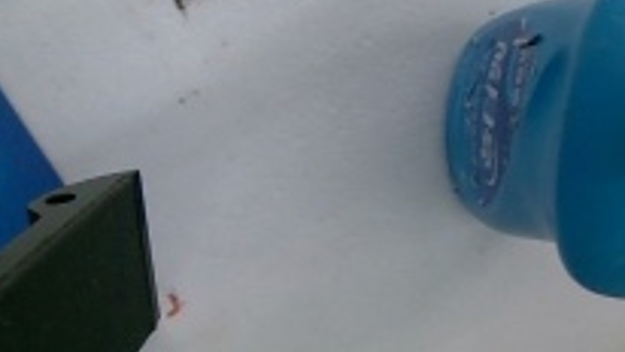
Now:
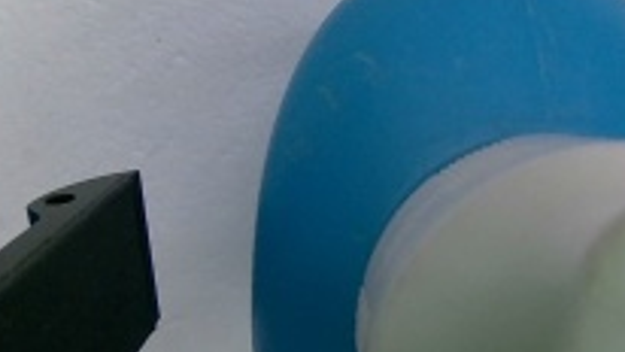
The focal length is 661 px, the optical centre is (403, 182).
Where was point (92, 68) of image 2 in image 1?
[305, 46]
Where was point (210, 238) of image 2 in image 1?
[380, 174]
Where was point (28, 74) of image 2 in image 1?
[260, 48]
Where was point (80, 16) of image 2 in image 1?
[299, 8]
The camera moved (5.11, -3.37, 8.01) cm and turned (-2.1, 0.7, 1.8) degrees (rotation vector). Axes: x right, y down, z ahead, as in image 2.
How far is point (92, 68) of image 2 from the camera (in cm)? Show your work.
Match in image 1: (305, 46)
Lens distortion: small
With the camera's turn undone = (305, 46) rotated by (2.1, -0.7, -1.8) degrees = (291, 24)
Parallax in x = 291 - 92 = 199 px
Pixels from centre = 291 - 403 = -112 px
Depth = (focal length × move right - pixels from centre × move ahead) / parallax = (661 × 5.11 - (-112) × 8.01) / 199 = (3377.71 - (-897.12)) / 199 = 4274.83 / 199 = 21.5 cm
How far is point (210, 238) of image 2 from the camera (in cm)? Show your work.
Match in image 1: (380, 174)
Lens distortion: small
With the camera's turn undone = (380, 174) rotated by (2.1, -0.7, -1.8) degrees = (371, 151)
Parallax in x = 371 - 210 = 161 px
Pixels from centre = 371 - 403 = -32 px
Depth = (focal length × move right - pixels from centre × move ahead) / parallax = (661 × 5.11 - (-32) × 8.01) / 161 = (3377.71 - (-256.32)) / 161 = 3634.03 / 161 = 22.6 cm
